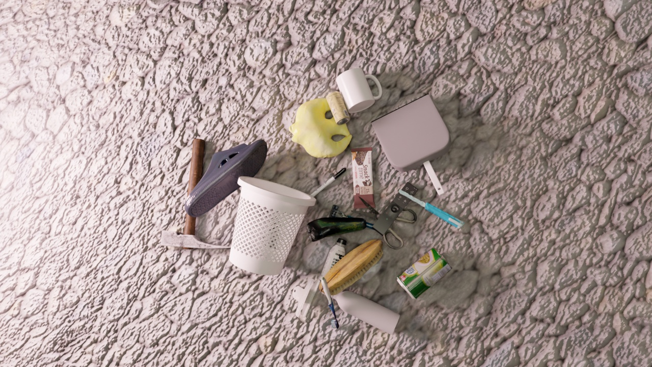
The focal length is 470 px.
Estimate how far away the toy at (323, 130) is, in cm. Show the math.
Opposite edges: (300, 105), (338, 155)
True size across the line of sight: about 16.2 cm
Apparent size = sqrt((338 - 300)^2 + (155 - 105)^2) = 63 px
Depth = focal length * true size / apparent size = 470 * 16.2 / 63 = 120.9 cm
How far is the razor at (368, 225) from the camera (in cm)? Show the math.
Opposite edges: (330, 212), (372, 224)
True size across the line of sight: about 11.3 cm
Apparent size = sqrt((372 - 330)^2 + (224 - 212)^2) = 44 px
Depth = focal length * true size / apparent size = 470 * 11.3 / 44 = 120.7 cm
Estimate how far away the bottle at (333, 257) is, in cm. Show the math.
Opposite edges: (346, 241), (320, 276)
True size across the line of sight: about 10.9 cm
Apparent size = sqrt((346 - 320)^2 + (276 - 241)^2) = 44 px
Depth = focal length * true size / apparent size = 470 * 10.9 / 44 = 116.4 cm
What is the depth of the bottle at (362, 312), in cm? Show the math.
Opposite edges: (335, 295), (396, 326)
True size across the line of sight: about 16.8 cm
Apparent size = sqrt((396 - 335)^2 + (326 - 295)^2) = 68 px
Depth = focal length * true size / apparent size = 470 * 16.8 / 68 = 116.1 cm
